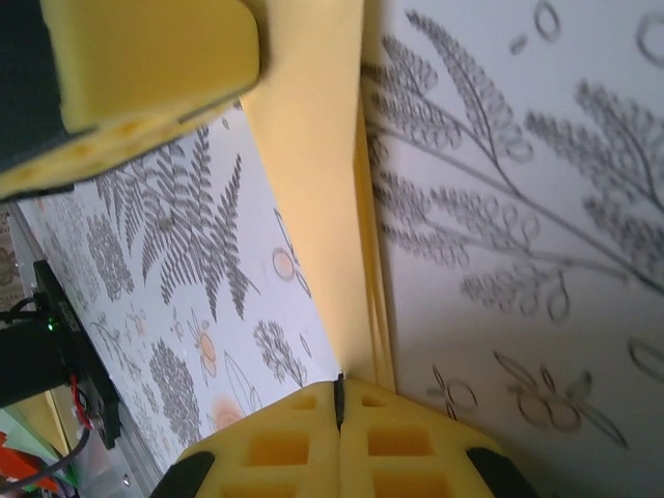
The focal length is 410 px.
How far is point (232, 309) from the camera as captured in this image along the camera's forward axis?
12.9 centimetres

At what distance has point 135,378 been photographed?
0.801 feet

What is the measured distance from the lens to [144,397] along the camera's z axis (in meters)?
0.239

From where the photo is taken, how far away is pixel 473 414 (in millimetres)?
71

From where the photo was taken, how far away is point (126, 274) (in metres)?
0.207

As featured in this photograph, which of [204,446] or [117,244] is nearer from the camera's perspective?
[204,446]

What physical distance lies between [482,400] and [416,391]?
0.047ft

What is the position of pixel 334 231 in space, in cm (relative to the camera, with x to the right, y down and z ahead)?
(0.0, -0.3, 8.2)

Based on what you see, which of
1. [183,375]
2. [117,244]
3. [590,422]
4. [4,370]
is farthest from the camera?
[4,370]

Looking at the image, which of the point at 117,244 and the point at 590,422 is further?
the point at 117,244

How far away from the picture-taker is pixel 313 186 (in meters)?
0.084

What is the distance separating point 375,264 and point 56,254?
0.367m

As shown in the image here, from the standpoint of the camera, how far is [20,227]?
0.486 meters

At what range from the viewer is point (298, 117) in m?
0.083

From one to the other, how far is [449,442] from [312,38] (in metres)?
0.075

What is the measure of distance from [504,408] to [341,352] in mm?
36

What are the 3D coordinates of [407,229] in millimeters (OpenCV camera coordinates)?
(13, -3, 73)

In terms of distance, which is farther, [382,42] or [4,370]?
[4,370]

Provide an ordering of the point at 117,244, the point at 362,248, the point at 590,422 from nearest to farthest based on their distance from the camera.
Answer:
1. the point at 590,422
2. the point at 362,248
3. the point at 117,244

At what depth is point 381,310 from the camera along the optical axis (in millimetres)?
80

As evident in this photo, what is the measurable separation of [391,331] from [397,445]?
2.1cm

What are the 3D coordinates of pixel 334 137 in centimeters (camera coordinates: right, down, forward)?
(0.0, -2.1, 7.6)
